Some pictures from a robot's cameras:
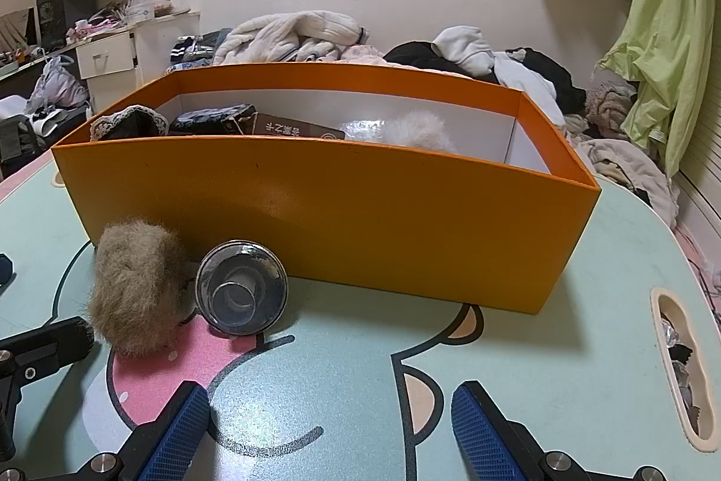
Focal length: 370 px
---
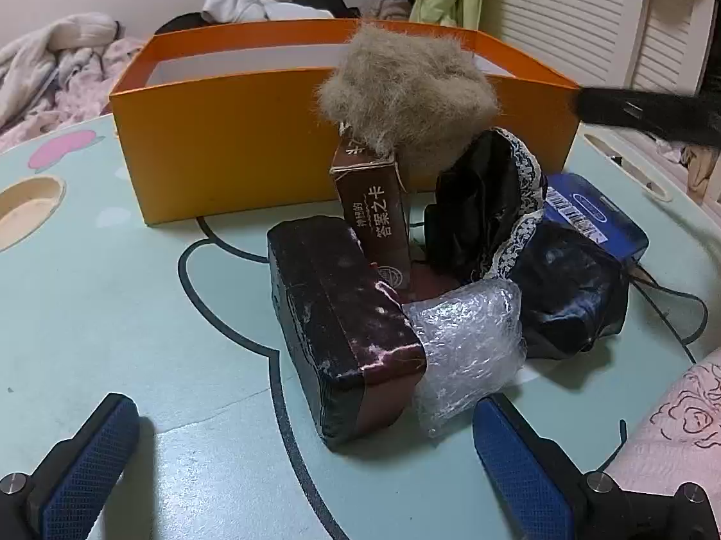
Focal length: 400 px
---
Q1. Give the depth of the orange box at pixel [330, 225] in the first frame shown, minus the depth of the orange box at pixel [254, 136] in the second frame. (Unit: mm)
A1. -23 millimetres.

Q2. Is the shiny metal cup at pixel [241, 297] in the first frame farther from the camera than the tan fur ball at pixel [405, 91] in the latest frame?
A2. Yep.

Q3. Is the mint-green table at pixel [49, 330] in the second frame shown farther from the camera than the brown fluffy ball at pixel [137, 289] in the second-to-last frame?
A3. Yep.

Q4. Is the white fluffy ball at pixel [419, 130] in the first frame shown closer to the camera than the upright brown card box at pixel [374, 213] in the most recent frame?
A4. Nope.

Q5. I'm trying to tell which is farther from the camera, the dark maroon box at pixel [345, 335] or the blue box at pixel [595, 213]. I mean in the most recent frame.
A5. The blue box.

